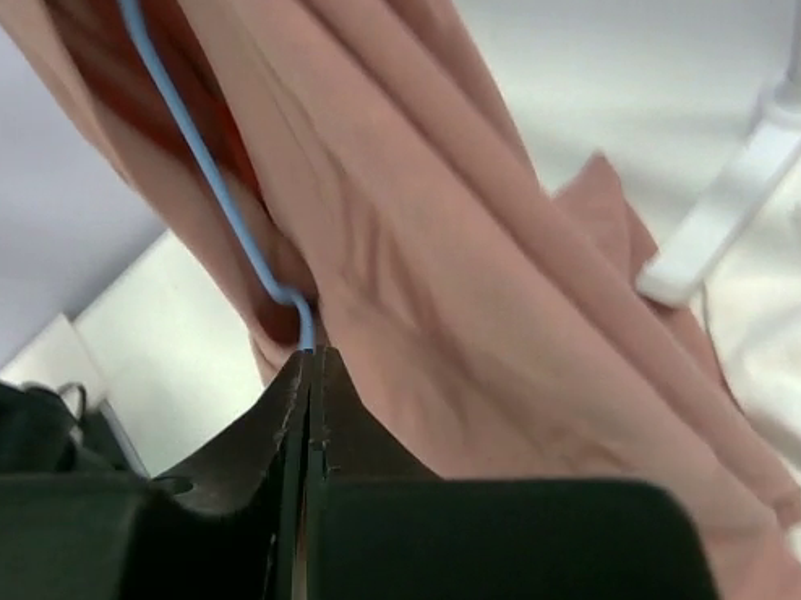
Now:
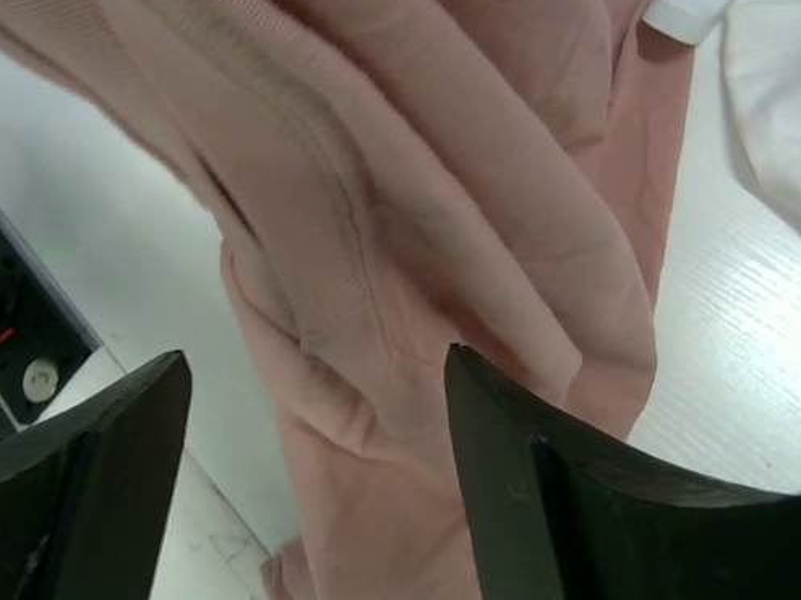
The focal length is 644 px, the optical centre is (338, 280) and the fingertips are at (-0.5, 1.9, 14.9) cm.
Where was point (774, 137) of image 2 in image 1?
[750, 376]
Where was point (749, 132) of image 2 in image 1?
[731, 372]
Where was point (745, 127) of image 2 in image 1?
[726, 368]
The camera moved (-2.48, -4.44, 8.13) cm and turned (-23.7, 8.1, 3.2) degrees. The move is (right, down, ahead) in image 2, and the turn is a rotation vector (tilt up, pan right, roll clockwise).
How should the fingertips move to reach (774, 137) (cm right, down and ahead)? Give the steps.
In image 1: (750, 376)
Lens distortion: small
With the camera's turn undone = (750, 376) rotated by (23.7, -8.1, -3.2) degrees = (638, 87)
Shift in x = 638 - 774 = -136 px
Pixels from centre = 638 - 338 = 300 px
Depth = (focal length * move right - pixels from centre * move ahead) / shift = (644 * (-2.48) - 300 * 8.13) / (-136) = (-1597.12 - 2439) / (-136) = -4036.12 / (-136) = 29.7 cm
Right of the camera ≈ 20.4 cm
Down from the camera ≈ -6.7 cm
Offset = (right, down, depth) - fingertips = (20.4, -6.7, 29.7) - (-0.5, 1.9, 14.9) = (20.9, -8.6, 14.8) cm
Between the fingers? no
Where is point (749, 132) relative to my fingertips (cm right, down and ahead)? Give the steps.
In image 1: (731, 372)
Lens distortion: small
With the camera's turn undone = (731, 372) rotated by (23.7, -8.1, -3.2) degrees = (622, 84)
Shift in x = 622 - 749 = -127 px
Pixels from centre = 622 - 338 = 284 px
Depth = (focal length * move right - pixels from centre * move ahead) / shift = (644 * (-2.48) - 284 * 8.13) / (-127) = (-1597.12 - 2308.92) / (-127) = -3906.04 / (-127) = 30.8 cm
Right of the camera ≈ 20.0 cm
Down from the camera ≈ -7.2 cm
Offset = (right, down, depth) - fingertips = (20.0, -7.2, 30.8) - (-0.5, 1.9, 14.9) = (20.5, -9.1, 15.9) cm
Between the fingers? no
